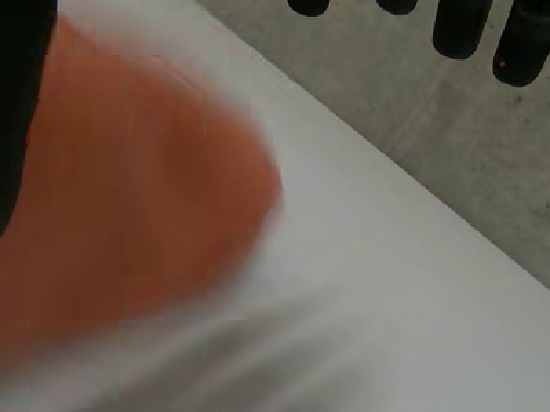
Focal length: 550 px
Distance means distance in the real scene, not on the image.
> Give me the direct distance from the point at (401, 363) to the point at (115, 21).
About 0.456 meters.
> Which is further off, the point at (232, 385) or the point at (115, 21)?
The point at (115, 21).
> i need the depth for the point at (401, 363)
About 0.337 meters.
